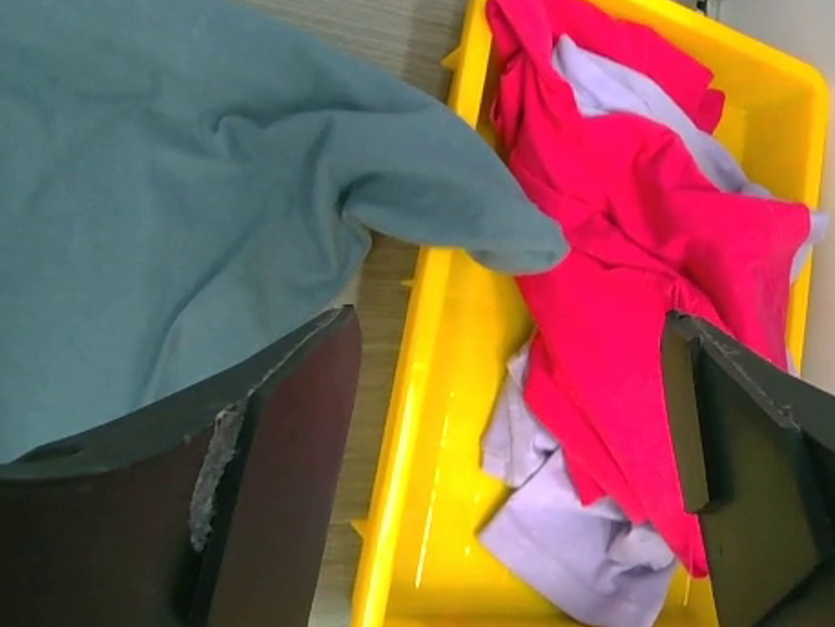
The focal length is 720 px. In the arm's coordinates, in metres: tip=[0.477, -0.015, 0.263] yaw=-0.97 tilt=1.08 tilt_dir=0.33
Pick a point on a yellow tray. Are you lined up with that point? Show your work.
Yellow tray: at (440, 611)
Spot straight below the gripper: (308, 339)
Error right in the picture ≈ 0.076 m
Error up in the picture ≈ -0.145 m
Picture right, in the arm's axes = (cos(yaw), sin(yaw)) = (cos(-0.97), sin(-0.97)) = (0.565, -0.825)
Picture up, in the arm's axes = (-sin(yaw), cos(yaw)) = (0.825, 0.565)
Move = error right × picture right + error up × picture up = 0.076 × (0.565, -0.825) + (-0.145) × (0.825, 0.565) = (-0.077, -0.145) m
Target = tip + move = (0.477, -0.015) + (-0.077, -0.145) = (0.400, -0.160) m
Distance to move = √((-0.077)² + (-0.145)²) = 0.164 m
Lined up (within 0.02 m)? 0.164 ≥ 0.02, so no
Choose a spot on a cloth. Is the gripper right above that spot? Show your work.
Cloth: at (662, 241)
Spot straight below the gripper: (308, 339)
Error right in the picture ≈ 0.159 m
Error up in the picture ≈ 0.050 m
Picture right, in the arm's axes = (cos(yaw), sin(yaw)) = (cos(-0.97), sin(-0.97)) = (0.565, -0.825)
Picture up, in the arm's axes = (-sin(yaw), cos(yaw)) = (0.825, 0.565)
Move = error right × picture right + error up × picture up = 0.159 × (0.565, -0.825) + 0.050 × (0.825, 0.565) = (0.131, -0.103) m
Target = tip + move = (0.477, -0.015) + (0.131, -0.103) = (0.608, -0.118) m
Distance to move = √(0.131² + (-0.103)²) = 0.167 m
Lined up (within 0.02 m)? 0.167 ≥ 0.02, so no
